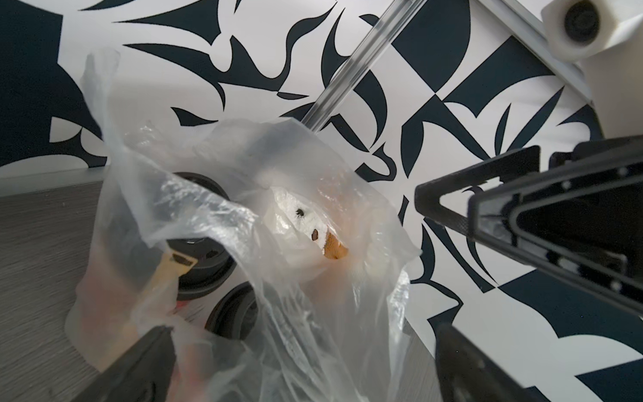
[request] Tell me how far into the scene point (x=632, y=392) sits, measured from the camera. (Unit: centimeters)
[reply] It's 51 cm away.
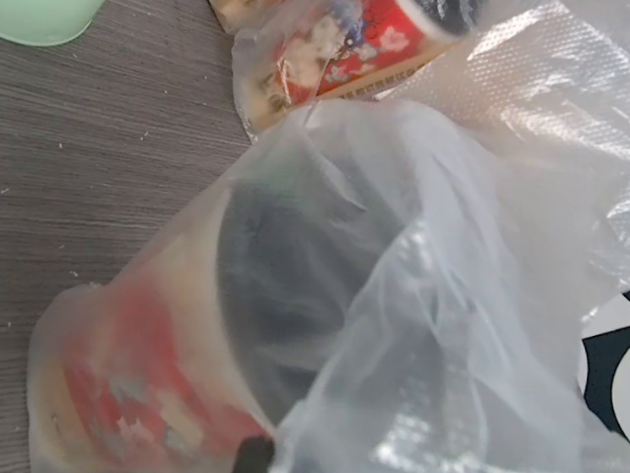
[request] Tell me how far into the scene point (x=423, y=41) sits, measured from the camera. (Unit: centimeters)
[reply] It's 34 cm away.
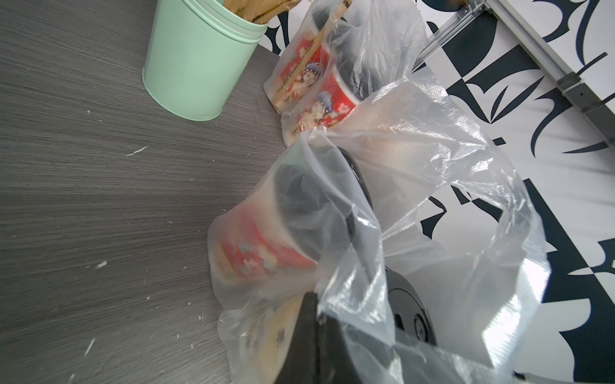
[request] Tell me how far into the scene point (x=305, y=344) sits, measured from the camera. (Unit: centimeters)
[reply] It's 7 cm away.
